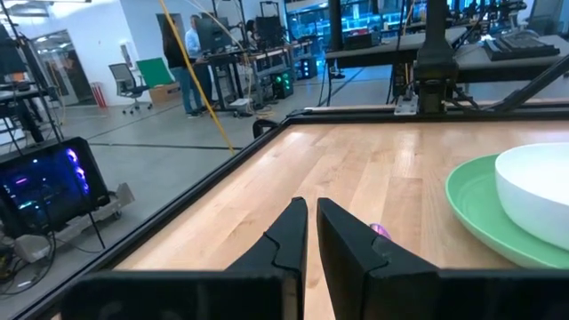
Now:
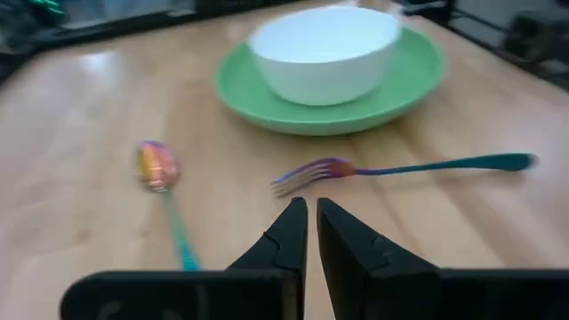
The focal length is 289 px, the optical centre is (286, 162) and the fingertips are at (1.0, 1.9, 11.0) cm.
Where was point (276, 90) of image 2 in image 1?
[508, 211]
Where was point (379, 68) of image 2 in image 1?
out of view
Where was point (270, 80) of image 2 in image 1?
[503, 200]
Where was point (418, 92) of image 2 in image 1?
out of view
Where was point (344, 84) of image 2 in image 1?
out of view
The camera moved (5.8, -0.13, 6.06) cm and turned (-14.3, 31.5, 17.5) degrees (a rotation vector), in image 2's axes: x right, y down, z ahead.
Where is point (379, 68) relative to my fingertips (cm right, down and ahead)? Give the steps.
Same point in image 1: out of view, so can't triangulate
Depth: about 28.0 cm
Right of the camera: about 9.0 cm
Down from the camera: about -9.3 cm
Offset = (right, down, depth) - fingertips = (9.0, -9.3, 28.0) - (1.0, 1.9, 11.0) = (8.0, -11.2, 17.0) cm
Between the fingers? no
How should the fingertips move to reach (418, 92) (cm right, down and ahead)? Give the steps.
Same point in image 1: out of view, so can't triangulate
Depth: about 28.5 cm
Right of the camera = (x - centre x) * depth / focal length = (418 - 286) * 28.5 / 289 = 13.0 cm
Down from the camera = (y - centre y) * depth / focal length = (92 - 162) * 28.5 / 289 = -6.9 cm
Offset = (right, down, depth) - fingertips = (13.0, -6.9, 28.5) - (1.0, 1.9, 11.0) = (12.0, -8.8, 17.5) cm
Between the fingers? no
